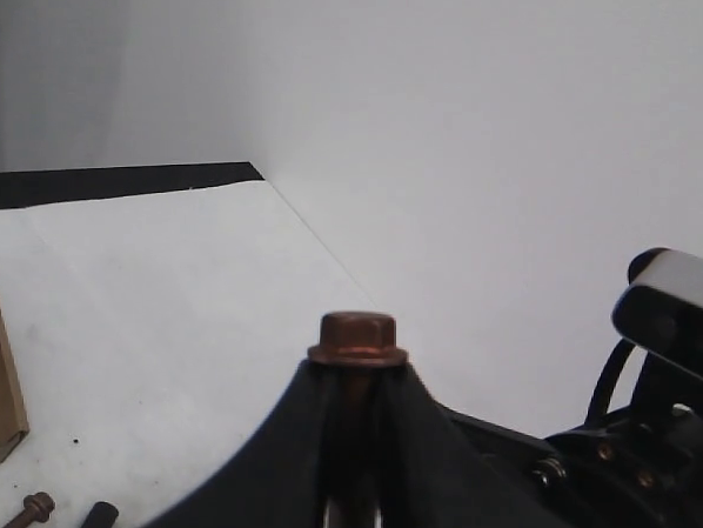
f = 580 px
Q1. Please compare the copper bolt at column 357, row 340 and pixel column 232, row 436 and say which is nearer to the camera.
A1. copper bolt at column 357, row 340

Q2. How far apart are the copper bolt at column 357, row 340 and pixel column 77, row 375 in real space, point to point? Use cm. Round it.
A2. 42

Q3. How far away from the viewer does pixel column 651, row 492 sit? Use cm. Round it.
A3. 16

